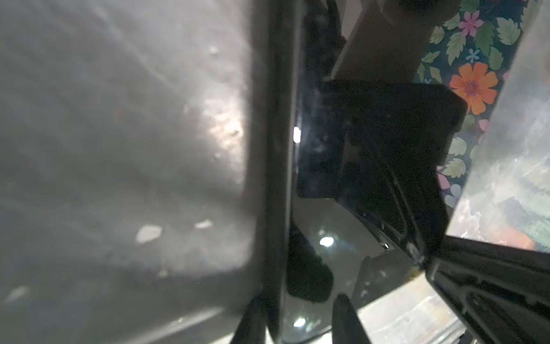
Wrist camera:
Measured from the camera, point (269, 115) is 0.064 metres away.
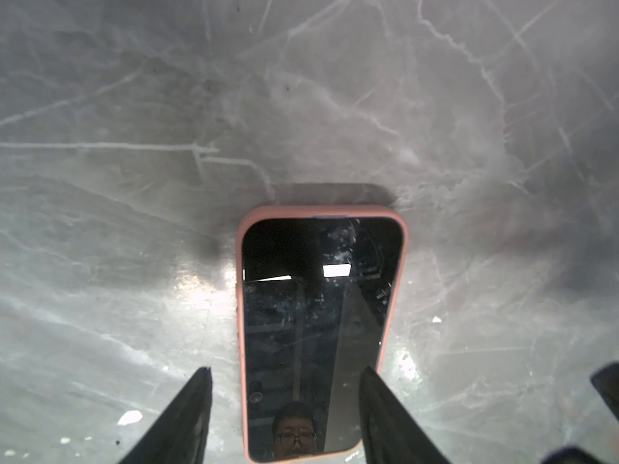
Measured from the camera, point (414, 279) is 0.140 metres away.
